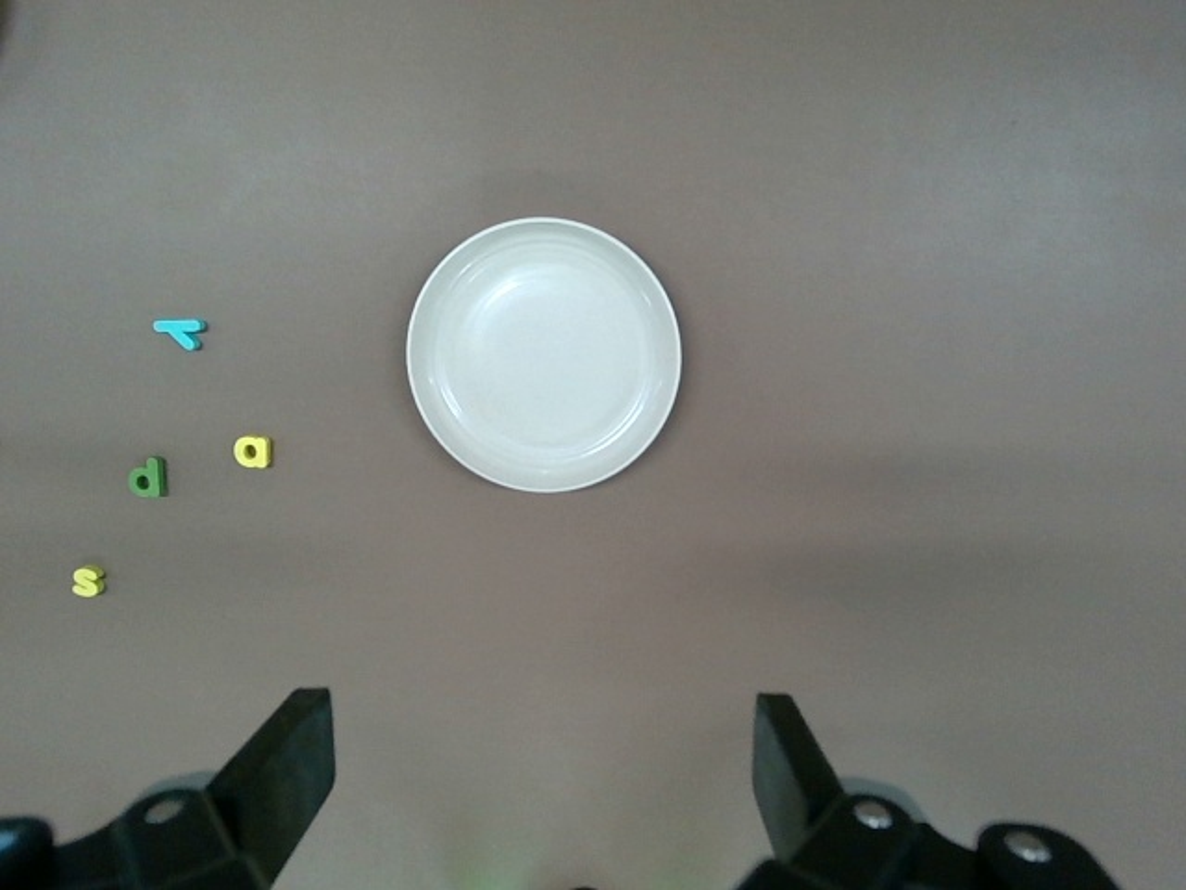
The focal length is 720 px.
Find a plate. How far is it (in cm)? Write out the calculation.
Pixel: (542, 332)
Edge pixels: (406, 354), (681, 354)
Size in the image = 681 - 406 = 275 px
Real size ≈ 19.9 cm
Depth = focal length × real size / size in the image = 720 × 19.9 / 275 = 52.1 cm
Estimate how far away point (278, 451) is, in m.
0.562
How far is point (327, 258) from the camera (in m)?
0.529
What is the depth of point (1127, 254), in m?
0.524
